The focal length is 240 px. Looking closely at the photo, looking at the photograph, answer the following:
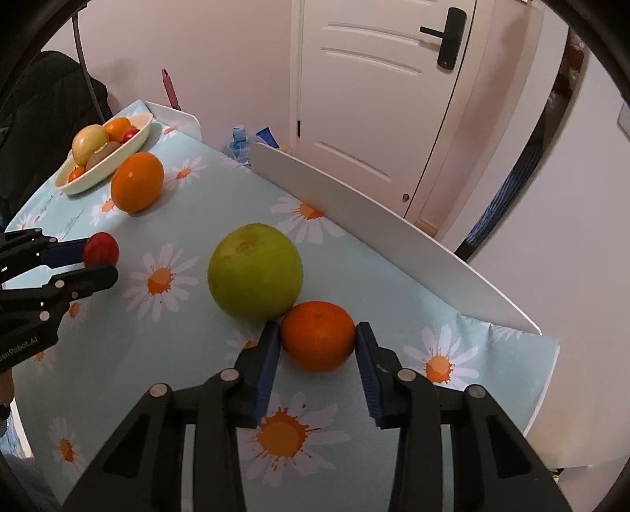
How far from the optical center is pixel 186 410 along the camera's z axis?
0.206 ft

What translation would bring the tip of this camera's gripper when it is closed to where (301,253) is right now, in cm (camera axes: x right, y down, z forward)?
(-1.1, -4.7, 3.7)

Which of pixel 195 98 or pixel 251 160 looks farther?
pixel 195 98

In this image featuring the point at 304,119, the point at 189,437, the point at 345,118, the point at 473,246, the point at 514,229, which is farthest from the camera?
the point at 304,119

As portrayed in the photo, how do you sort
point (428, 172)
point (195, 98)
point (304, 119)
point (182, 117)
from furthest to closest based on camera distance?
1. point (304, 119)
2. point (428, 172)
3. point (195, 98)
4. point (182, 117)

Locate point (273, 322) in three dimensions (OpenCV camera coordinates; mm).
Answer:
(-21, 27, 117)

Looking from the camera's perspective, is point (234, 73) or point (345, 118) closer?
point (234, 73)

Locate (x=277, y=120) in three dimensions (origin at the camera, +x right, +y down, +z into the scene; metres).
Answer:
(-0.210, -0.822, 1.155)

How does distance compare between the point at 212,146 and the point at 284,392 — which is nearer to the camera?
the point at 284,392

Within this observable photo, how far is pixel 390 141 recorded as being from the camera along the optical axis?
36.90 inches

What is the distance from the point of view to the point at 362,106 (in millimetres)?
897

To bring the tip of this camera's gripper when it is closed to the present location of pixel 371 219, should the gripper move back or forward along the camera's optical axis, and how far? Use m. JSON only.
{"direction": "forward", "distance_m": 0.025}

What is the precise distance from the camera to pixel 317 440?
0.346ft

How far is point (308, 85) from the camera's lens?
3.191 ft

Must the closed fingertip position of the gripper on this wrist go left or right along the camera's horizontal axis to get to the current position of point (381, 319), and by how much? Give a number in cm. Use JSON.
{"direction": "right", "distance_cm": 4.0}

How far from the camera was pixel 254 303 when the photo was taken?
109 mm

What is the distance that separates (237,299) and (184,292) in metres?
0.067

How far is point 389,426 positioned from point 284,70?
137.5cm

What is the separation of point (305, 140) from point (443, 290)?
138.2 cm

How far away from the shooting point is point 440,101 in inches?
25.72

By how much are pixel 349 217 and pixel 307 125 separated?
1.280 m

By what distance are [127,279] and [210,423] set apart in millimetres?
156

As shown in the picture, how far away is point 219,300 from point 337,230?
0.099 meters

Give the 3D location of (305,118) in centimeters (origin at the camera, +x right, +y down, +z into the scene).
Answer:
(-5.7, -82.8, 115.5)

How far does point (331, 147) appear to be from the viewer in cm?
120.1

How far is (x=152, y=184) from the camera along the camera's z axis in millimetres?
171

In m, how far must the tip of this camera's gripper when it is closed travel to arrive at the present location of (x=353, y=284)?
0.044
